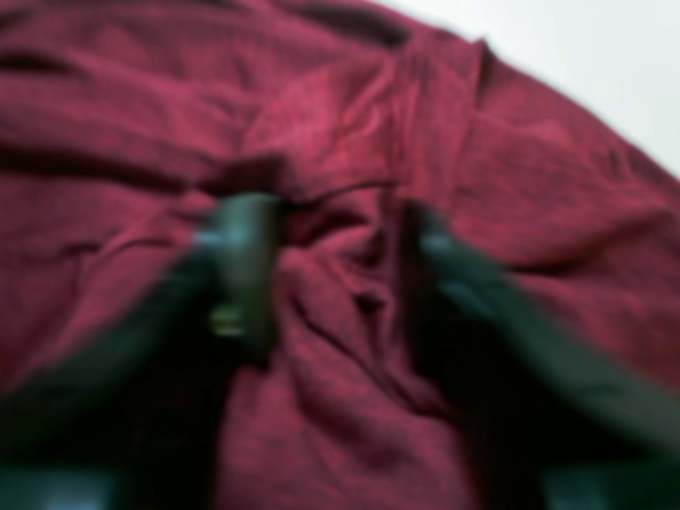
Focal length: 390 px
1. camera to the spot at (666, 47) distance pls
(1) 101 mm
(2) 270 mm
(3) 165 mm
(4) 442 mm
3
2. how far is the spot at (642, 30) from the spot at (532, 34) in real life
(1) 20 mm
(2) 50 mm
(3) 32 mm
2
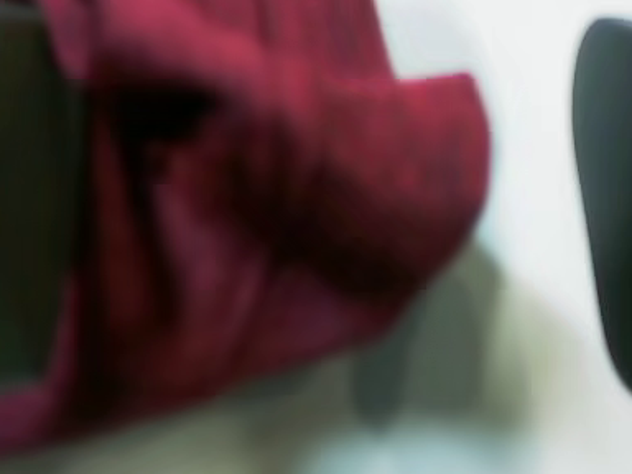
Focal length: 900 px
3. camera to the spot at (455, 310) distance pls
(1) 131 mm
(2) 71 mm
1
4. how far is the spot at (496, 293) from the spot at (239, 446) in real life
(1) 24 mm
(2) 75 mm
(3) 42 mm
3
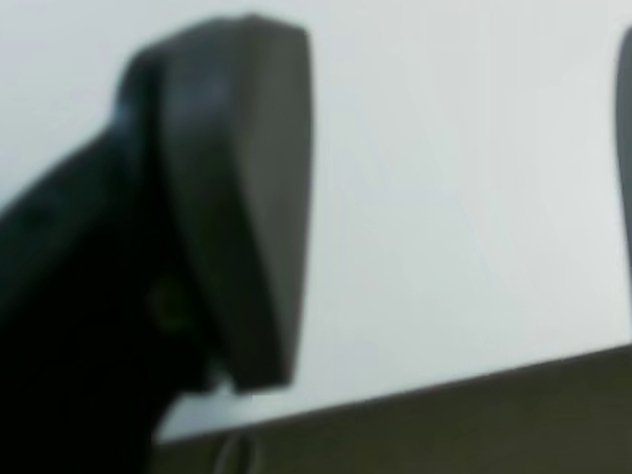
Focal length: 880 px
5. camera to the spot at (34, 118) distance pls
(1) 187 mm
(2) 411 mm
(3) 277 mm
1
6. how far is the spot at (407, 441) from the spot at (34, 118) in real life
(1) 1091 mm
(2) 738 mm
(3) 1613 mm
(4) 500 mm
2
